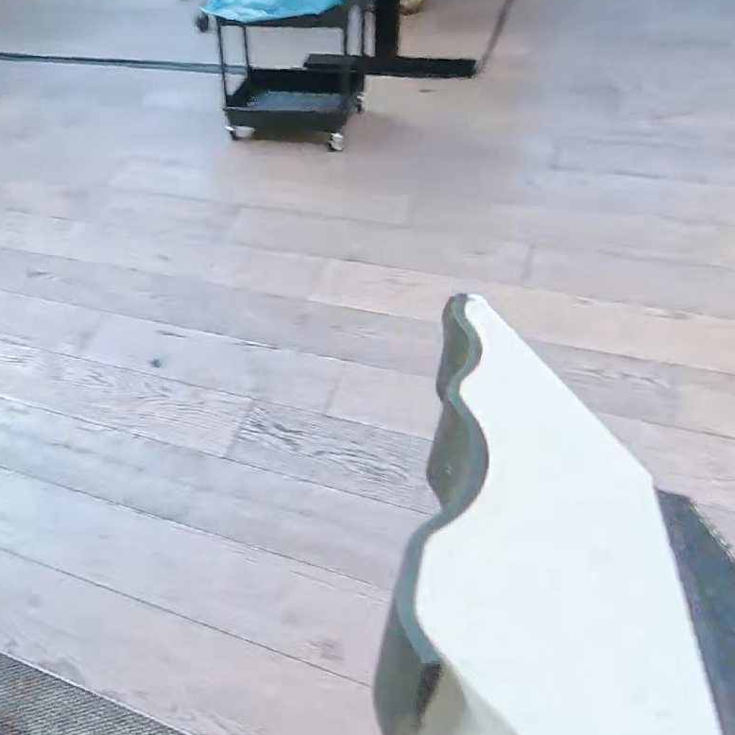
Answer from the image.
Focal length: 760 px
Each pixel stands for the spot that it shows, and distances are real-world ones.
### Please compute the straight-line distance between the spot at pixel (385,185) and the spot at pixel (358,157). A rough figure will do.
about 17 cm

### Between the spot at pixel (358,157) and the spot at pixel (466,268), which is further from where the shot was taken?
the spot at pixel (358,157)

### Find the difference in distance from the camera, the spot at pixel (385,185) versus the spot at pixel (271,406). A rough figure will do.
about 57 cm

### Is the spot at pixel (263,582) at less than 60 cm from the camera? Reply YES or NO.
NO

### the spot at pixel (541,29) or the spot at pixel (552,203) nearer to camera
the spot at pixel (552,203)

